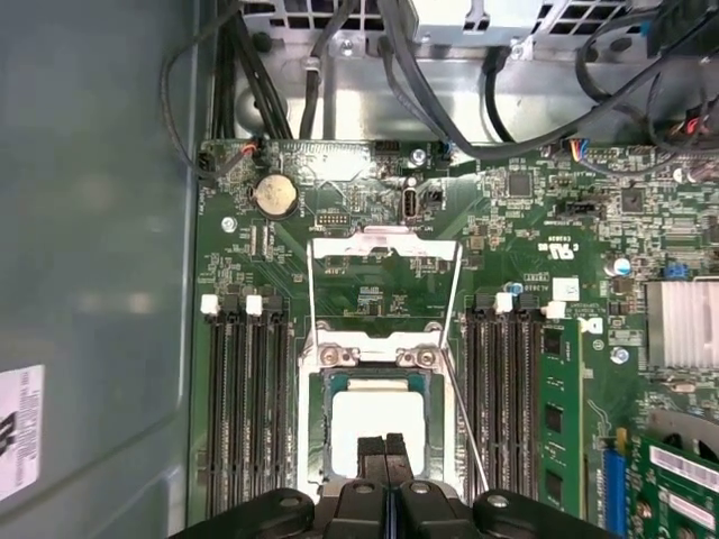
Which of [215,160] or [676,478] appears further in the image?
[215,160]

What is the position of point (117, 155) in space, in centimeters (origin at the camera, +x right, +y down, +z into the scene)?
(-8.3, -4.1, 15.3)

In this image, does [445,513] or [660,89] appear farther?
[660,89]

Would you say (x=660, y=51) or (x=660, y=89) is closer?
(x=660, y=51)

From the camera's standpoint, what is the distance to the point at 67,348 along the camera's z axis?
0.127 metres

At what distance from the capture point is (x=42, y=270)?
116 millimetres

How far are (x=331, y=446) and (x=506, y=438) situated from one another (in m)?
0.083

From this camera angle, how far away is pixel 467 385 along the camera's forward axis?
21.6 centimetres

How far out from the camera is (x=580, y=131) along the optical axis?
0.240 meters

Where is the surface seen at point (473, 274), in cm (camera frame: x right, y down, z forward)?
(5.8, 0.0, 22.2)

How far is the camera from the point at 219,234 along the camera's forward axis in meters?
0.222

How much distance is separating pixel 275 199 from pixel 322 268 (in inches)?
1.61

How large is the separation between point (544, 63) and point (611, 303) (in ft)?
0.447

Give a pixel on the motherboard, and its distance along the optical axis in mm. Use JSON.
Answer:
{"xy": [516, 226], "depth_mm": 224}

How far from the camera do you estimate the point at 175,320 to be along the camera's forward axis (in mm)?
204

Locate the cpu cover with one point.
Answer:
[382, 235]

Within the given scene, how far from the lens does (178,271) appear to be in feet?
0.676

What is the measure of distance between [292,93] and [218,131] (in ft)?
0.150

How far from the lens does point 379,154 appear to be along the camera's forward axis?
0.741ft
